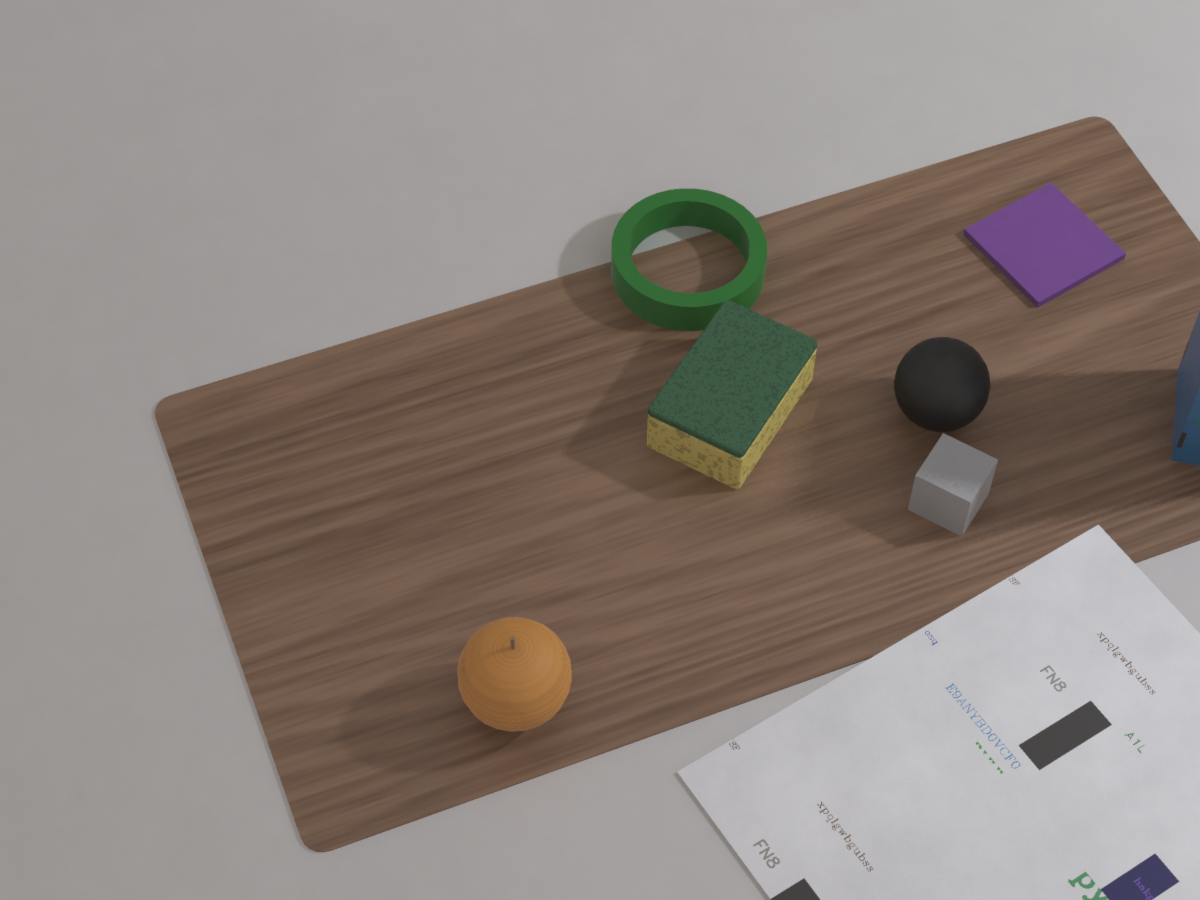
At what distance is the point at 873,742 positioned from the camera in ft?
3.806

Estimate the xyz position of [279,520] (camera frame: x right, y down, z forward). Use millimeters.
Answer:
(-187, 41, 1242)

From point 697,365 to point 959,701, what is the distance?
0.251 m

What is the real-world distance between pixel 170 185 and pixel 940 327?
1.668 feet

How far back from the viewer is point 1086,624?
1.204 m

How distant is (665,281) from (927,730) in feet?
1.140

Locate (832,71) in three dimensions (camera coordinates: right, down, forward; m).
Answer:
(0.160, -0.260, 1.459)

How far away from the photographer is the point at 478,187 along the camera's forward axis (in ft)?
4.578

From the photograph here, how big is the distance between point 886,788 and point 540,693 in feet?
0.637

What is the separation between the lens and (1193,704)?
117.5cm

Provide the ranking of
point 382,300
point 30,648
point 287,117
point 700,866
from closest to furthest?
point 700,866, point 30,648, point 382,300, point 287,117

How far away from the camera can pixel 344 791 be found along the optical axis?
1142 millimetres

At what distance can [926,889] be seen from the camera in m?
1.111

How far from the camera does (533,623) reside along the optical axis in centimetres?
114.5

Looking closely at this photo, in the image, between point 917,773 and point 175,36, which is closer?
point 917,773

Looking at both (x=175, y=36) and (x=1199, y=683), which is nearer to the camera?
(x=1199, y=683)

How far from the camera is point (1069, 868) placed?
111.8 centimetres
